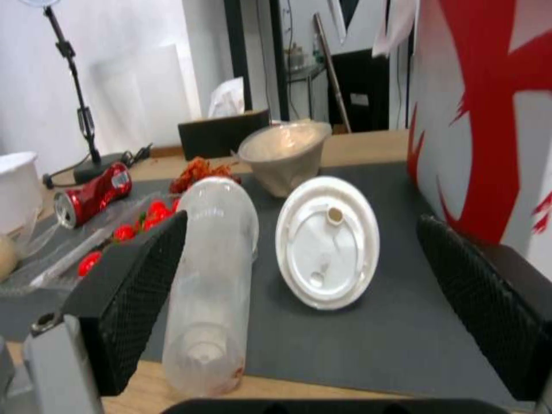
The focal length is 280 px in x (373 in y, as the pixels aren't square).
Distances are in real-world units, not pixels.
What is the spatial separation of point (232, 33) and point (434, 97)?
759 millimetres

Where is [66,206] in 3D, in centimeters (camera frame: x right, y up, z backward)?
(-37.3, 0.3, -48.9)

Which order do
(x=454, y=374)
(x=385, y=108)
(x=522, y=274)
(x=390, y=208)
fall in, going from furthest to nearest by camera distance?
1. (x=385, y=108)
2. (x=390, y=208)
3. (x=454, y=374)
4. (x=522, y=274)

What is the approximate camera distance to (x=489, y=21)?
18.8 cm

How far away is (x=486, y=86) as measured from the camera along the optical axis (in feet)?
0.646

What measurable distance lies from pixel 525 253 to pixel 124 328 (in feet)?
0.740

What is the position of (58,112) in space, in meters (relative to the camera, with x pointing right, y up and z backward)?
(-0.783, 0.258, -0.988)

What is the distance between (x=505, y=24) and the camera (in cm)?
17.6

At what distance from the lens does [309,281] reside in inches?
9.25

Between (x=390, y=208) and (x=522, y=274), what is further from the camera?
(x=390, y=208)

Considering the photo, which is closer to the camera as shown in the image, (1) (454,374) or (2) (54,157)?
(1) (454,374)

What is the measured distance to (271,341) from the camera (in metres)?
0.233

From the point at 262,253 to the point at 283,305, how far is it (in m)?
0.086

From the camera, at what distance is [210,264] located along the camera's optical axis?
0.699ft

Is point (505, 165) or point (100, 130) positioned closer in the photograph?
point (505, 165)

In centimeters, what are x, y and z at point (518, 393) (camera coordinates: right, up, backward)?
(6.4, -3.7, -7.4)

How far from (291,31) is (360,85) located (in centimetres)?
74.7

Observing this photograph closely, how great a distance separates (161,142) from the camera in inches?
34.09

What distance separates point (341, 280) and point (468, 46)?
0.551 feet

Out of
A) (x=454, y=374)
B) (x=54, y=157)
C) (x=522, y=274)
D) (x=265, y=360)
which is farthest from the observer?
(x=54, y=157)

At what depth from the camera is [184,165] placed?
28.91 inches

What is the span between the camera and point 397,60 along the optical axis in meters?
2.402

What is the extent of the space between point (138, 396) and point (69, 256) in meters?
0.232
